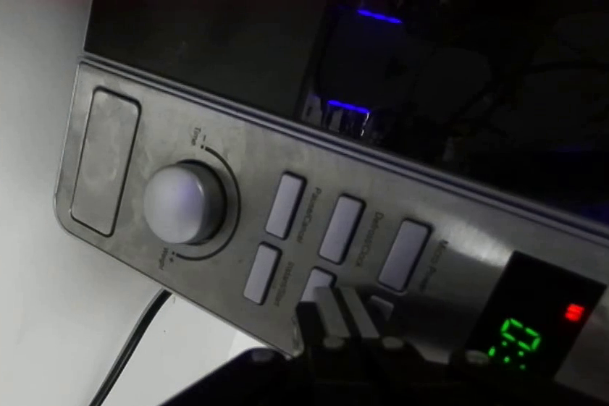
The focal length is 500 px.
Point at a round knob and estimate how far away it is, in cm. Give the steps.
Position in the image: (185, 200)
Edges: (143, 202), (226, 202)
Size in the image = 226 - 143 = 83 px
Real size ≈ 3.2 cm
Distance = focal length * real size / size in the image = 500 * 3.2 / 83 = 19.3 cm
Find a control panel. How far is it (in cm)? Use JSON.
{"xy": [332, 247], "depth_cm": 16.7}
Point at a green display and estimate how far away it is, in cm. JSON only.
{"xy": [528, 334], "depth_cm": 14.3}
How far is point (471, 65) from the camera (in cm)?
14.0
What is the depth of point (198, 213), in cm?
18.0
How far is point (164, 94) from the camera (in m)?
0.191
